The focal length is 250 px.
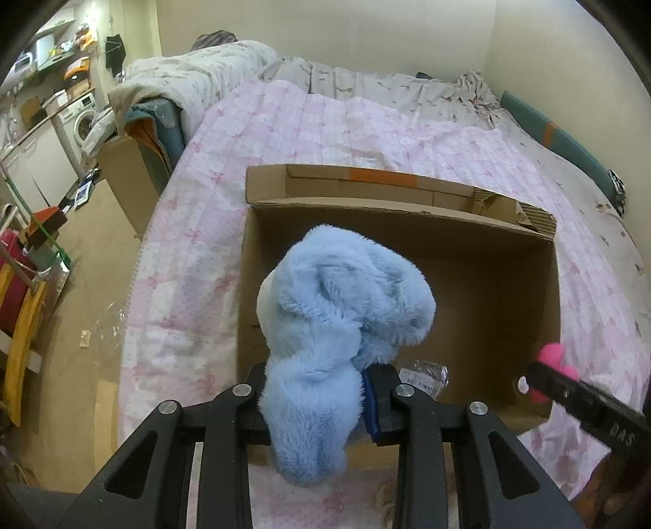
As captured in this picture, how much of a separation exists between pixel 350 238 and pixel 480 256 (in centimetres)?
21.9

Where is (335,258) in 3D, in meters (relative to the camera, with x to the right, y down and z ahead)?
(0.004, -0.006, 0.081)

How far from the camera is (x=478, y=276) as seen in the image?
25.9 cm

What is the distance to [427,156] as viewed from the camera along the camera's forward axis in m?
0.49

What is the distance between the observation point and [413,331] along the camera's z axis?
93 mm

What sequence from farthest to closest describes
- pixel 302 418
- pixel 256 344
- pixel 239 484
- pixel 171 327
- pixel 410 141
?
pixel 410 141 > pixel 171 327 > pixel 256 344 > pixel 302 418 > pixel 239 484

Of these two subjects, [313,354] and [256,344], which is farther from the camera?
[256,344]

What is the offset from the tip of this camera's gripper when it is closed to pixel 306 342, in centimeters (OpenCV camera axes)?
(-0.5, -1.5, -5.6)

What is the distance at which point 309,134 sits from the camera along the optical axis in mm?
545

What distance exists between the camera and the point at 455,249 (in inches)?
8.81

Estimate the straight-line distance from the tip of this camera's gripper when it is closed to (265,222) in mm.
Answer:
100

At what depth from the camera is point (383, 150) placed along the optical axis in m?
0.46

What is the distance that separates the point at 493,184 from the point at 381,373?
60.1 centimetres

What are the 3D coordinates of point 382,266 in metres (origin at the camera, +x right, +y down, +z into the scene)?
(0.022, -0.004, 0.090)

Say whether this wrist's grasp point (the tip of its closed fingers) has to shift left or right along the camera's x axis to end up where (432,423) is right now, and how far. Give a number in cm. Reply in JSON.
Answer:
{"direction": "right", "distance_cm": 3.3}

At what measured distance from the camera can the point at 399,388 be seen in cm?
7.9

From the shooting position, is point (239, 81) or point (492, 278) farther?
point (239, 81)

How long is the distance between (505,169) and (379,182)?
51.9 centimetres

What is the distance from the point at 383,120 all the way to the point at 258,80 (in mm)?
413

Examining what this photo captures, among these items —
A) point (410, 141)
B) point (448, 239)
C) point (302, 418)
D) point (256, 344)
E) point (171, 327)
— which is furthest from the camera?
point (410, 141)

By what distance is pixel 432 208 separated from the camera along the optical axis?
0.17m

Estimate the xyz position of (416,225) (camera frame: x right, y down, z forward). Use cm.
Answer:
(7.1, -3.9, 17.8)

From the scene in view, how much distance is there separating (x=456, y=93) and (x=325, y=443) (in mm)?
1569

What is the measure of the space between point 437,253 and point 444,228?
0.07 meters

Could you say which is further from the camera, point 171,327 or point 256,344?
point 171,327

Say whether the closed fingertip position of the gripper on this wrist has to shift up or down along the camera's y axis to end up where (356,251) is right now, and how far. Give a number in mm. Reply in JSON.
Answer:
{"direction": "up", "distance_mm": 44}

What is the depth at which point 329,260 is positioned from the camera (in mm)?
80
